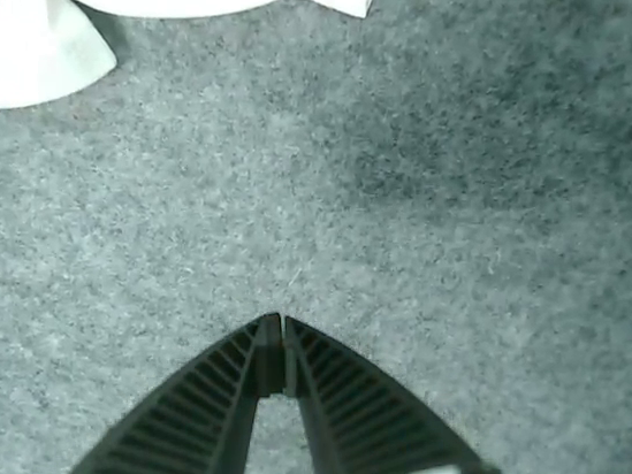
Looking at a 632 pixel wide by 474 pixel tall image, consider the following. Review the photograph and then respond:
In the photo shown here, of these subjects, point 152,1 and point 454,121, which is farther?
point 454,121

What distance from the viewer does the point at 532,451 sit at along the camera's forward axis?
202mm

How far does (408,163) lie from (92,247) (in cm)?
11.0

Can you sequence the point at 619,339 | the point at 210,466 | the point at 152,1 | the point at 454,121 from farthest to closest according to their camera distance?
the point at 619,339, the point at 454,121, the point at 152,1, the point at 210,466

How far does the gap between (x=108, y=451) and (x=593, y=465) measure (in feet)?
0.640

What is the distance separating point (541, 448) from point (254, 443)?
112 mm

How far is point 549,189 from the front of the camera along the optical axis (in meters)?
0.170

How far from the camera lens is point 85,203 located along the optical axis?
172mm

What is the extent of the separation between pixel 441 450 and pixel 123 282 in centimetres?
13.3

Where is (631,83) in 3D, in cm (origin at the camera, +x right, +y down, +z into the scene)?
(9.5, -4.6, 15.9)

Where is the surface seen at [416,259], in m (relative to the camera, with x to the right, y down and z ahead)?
(0.034, 0.008, 0.178)

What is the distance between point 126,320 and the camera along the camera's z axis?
0.616ft

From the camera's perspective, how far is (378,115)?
0.529 ft

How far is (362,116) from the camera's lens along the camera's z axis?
6.36 inches

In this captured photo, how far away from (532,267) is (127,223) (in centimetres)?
13.9

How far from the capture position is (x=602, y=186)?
0.170m

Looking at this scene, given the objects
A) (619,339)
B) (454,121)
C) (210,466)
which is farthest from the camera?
(619,339)

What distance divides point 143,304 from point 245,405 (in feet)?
0.308

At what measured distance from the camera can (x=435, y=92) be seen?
0.159m

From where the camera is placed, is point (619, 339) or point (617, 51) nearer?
point (617, 51)

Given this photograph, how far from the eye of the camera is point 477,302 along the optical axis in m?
0.183

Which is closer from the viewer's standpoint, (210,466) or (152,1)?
(210,466)

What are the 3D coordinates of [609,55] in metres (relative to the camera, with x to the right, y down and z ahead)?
(0.087, -0.054, 0.156)
